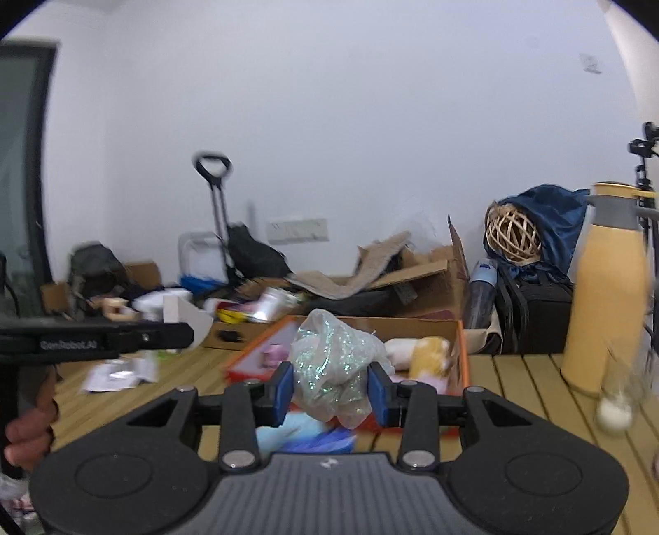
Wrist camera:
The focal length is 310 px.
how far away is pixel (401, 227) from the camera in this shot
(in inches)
About 40.4 in

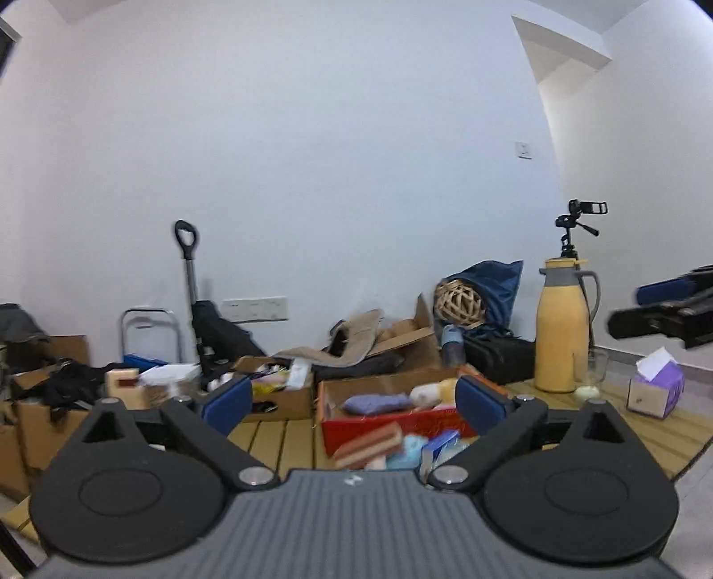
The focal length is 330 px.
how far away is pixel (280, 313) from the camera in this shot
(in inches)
About 49.7 in

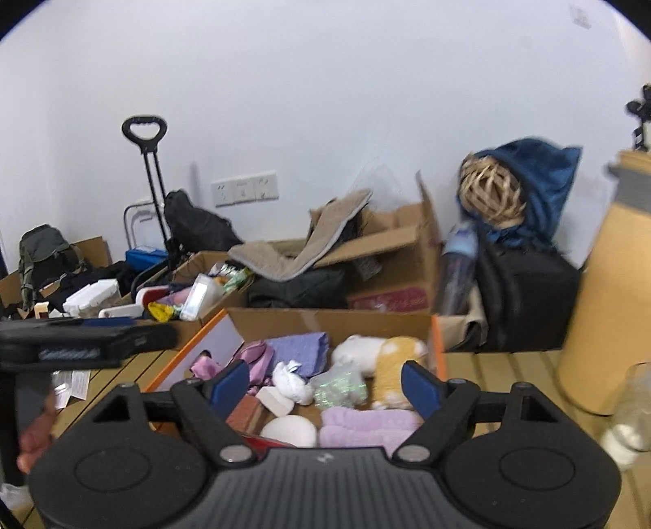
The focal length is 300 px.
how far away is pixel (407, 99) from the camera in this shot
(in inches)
About 28.7 in

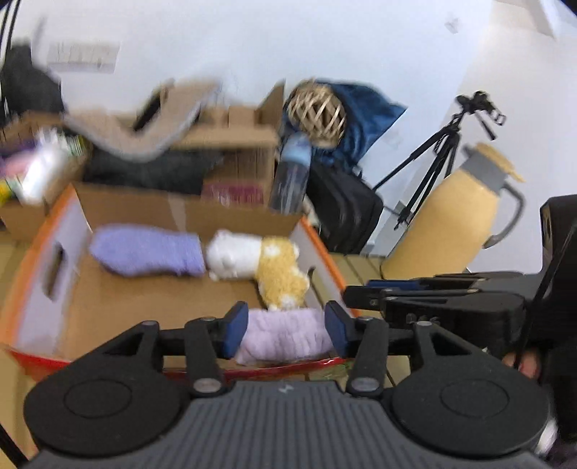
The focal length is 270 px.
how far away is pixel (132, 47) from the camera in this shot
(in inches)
About 20.9 in

